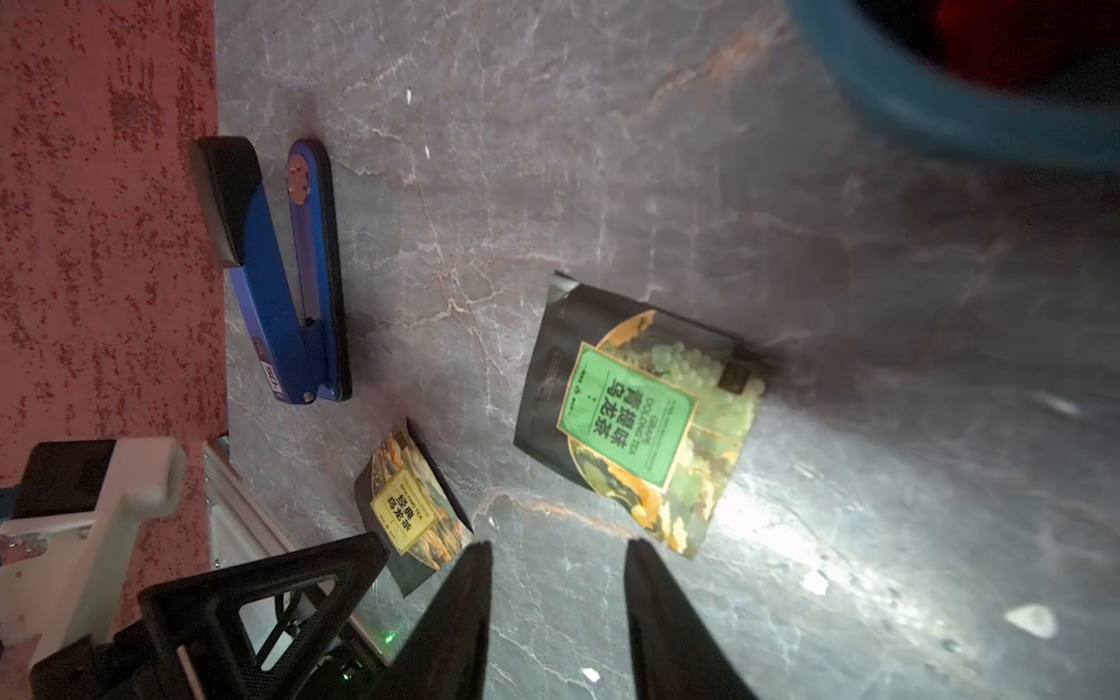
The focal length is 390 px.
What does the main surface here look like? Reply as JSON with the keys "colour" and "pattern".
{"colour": "grey", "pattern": "marble-like with pale and rusty veins"}
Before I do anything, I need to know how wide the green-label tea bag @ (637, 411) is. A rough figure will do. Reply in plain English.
roughly 9cm
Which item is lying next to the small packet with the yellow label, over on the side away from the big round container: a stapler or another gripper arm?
Another black and white gripper-like arm is next to the packet on that side.
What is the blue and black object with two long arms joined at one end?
It is a stapler, lying open.
